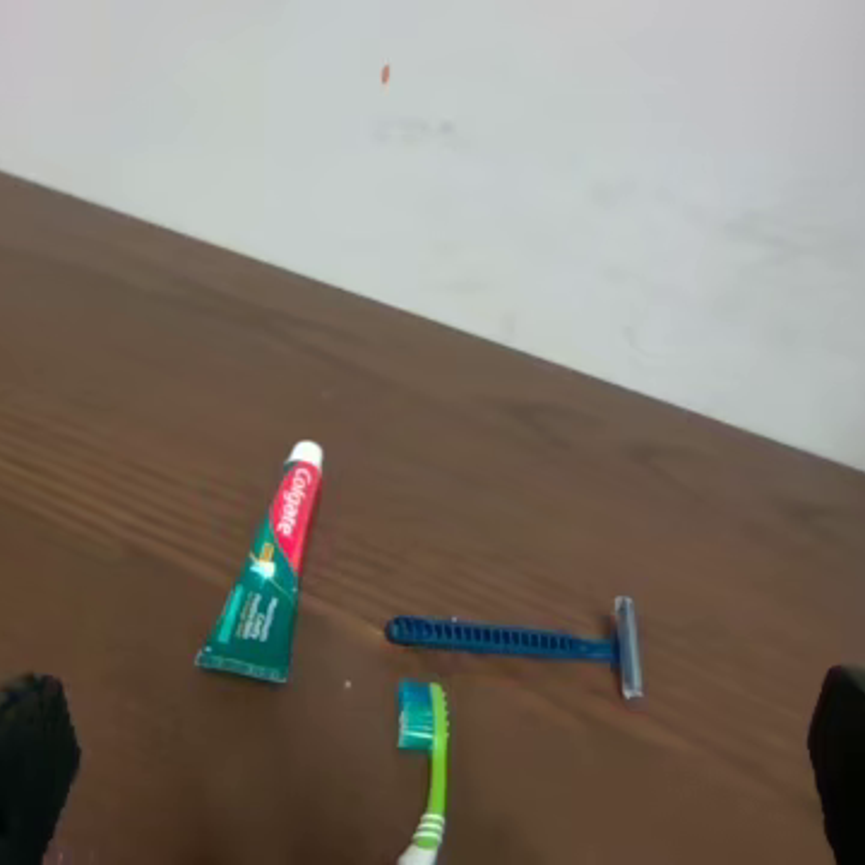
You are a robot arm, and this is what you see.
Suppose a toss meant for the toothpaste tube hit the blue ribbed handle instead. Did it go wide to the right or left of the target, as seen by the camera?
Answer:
right
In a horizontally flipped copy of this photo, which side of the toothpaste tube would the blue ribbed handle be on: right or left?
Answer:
left
